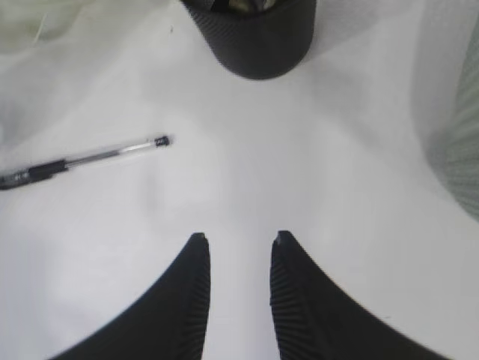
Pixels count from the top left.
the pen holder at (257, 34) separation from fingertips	4.5 inches
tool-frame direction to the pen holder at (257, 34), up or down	up
